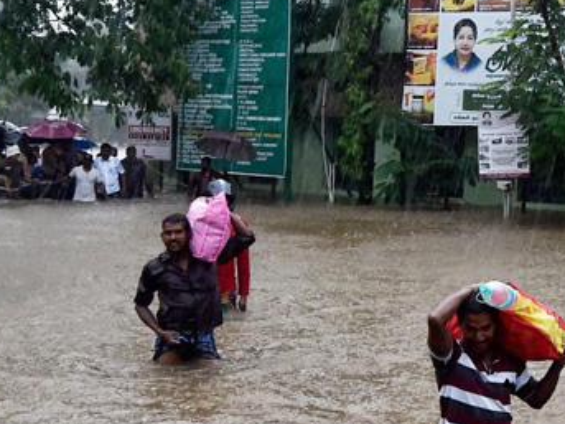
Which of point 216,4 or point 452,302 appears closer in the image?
point 452,302

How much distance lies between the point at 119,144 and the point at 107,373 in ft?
203

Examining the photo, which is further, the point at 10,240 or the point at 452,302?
the point at 10,240

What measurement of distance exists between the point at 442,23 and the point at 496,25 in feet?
3.29

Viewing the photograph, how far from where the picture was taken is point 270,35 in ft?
82.0

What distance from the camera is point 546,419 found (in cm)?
754

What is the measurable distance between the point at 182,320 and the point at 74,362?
99 cm

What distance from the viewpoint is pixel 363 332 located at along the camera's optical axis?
1052 cm

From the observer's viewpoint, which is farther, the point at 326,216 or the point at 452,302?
the point at 326,216

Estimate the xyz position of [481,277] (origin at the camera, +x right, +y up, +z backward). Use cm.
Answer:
(217, -72, -1408)

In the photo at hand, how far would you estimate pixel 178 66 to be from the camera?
935 inches

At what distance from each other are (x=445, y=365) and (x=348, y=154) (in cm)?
1934

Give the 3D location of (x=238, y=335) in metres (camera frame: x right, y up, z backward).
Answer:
(-0.36, -0.99, -10.28)

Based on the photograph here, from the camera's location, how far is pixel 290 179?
86.4 ft

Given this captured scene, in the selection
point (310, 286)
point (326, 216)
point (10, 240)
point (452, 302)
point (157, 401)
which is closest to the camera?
point (452, 302)

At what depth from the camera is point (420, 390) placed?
839 cm

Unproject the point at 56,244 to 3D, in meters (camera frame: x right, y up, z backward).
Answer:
(-3.03, -0.44, -17.25)

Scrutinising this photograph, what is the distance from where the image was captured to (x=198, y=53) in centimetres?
2600

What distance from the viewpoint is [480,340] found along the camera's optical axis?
5432 millimetres

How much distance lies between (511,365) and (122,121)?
20.5 meters

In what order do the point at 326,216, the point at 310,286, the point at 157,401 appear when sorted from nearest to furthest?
the point at 157,401 → the point at 310,286 → the point at 326,216

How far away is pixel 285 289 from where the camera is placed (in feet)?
42.6

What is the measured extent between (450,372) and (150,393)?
308 centimetres
